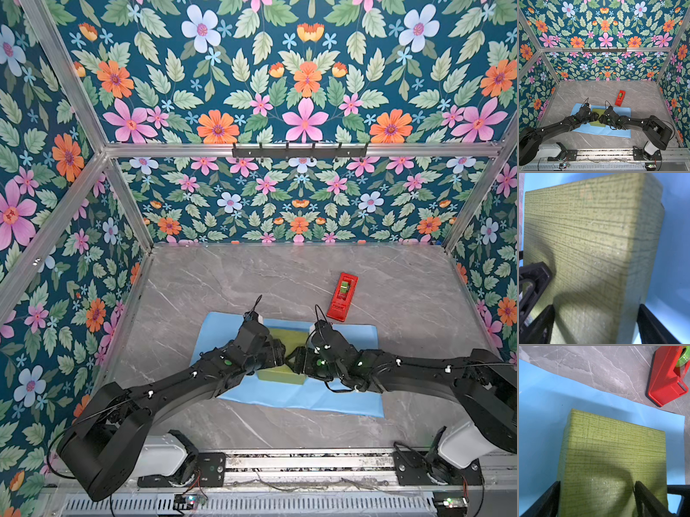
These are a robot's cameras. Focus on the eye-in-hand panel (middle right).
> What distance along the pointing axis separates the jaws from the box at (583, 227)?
0.2 inches
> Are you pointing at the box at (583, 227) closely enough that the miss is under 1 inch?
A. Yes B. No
B
